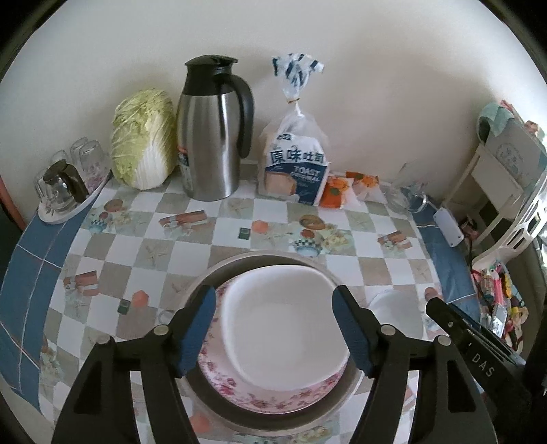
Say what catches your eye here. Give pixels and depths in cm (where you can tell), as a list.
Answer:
- floral plate (274, 396): 18.8 cm
- white dish (284, 328)
- metal pan (239, 270)

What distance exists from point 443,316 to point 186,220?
0.406 meters

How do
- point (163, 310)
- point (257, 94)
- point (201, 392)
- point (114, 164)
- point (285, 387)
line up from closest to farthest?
point (285, 387) → point (201, 392) → point (163, 310) → point (114, 164) → point (257, 94)

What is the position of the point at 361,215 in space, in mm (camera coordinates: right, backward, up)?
(203, -449, 44)

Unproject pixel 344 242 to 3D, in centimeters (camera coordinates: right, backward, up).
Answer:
(13.9, -39.1, -1.5)

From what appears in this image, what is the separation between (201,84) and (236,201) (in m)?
0.240

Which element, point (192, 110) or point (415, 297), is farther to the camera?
point (415, 297)

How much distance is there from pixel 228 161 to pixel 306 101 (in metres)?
0.225

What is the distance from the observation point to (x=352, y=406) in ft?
0.687

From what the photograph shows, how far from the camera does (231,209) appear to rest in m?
0.404

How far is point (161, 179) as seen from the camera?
38.7cm

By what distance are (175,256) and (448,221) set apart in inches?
27.02

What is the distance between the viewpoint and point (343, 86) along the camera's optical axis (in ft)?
1.180

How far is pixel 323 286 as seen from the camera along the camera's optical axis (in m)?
0.188

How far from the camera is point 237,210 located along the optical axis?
0.403m

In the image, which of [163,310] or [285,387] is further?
[163,310]

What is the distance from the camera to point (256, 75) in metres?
0.348

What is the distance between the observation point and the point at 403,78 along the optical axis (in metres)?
0.316
